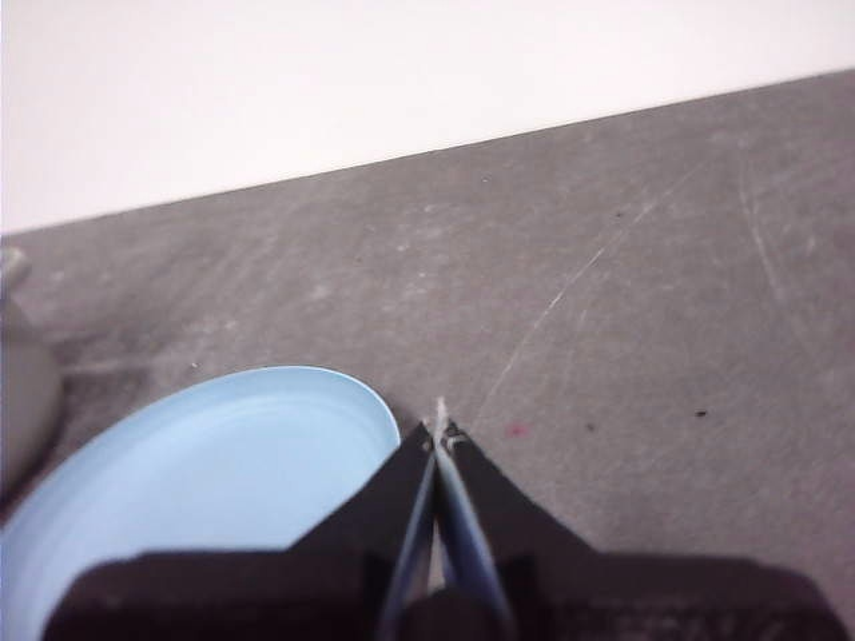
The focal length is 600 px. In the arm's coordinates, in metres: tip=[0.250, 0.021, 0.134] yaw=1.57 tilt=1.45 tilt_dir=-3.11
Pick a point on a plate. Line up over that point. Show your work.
Plate: at (245, 457)
Going straight down, the gripper lands: below the image
Offset right in the image ~ -0.132 m
Offset up in the image ~ 0.150 m
Image right, in the arm's axes = (cos(yaw), sin(yaw)) = (cos(1.57), sin(1.57)) = (0.001, 1.000)
Image up, in the arm's axes = (-sin(yaw), cos(yaw)) = (-1.000, 0.001)
Move = offset right * image right + offset up * image up = -0.132 * (0.001, 1.000) + 0.150 * (-1.000, 0.001) = (-0.150, -0.132) m
New position = tip + move = (0.250, 0.021) + (-0.150, -0.132) = (0.100, -0.111) m
Length of the move = sqrt((-0.150)**2 + (-0.132)**2) = 0.200 m
Lined up to begin with (within 0.02 m)? 0.200 >= 0.02, so no
